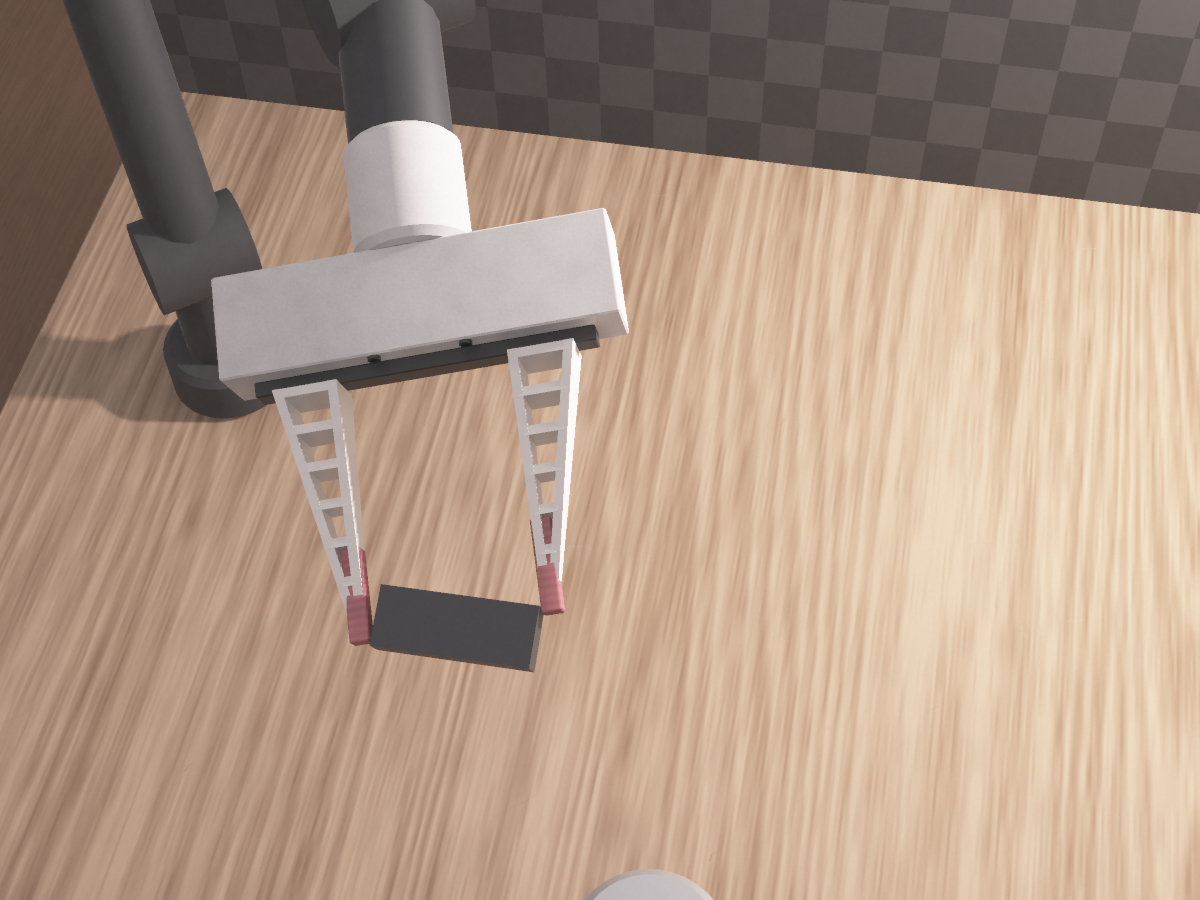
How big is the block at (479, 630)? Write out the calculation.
Actual size ≈ 5.9 cm
Edges: (375, 615), (539, 639)
Apparent size = √((539 − 375)² + (639 − 615)²) = 166 px
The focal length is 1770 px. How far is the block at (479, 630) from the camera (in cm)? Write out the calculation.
Depth = focal length × actual size ÷ apparent size = 1770 × 5.9 ÷ 166 = 62.9 cm
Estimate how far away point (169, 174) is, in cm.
90.0
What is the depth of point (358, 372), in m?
0.646
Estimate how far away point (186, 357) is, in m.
1.003
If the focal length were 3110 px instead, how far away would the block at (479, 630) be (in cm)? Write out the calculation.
Depth = focal length × actual size ÷ apparent size = 3110 × 5.9 ÷ 166 = 110.5 cm
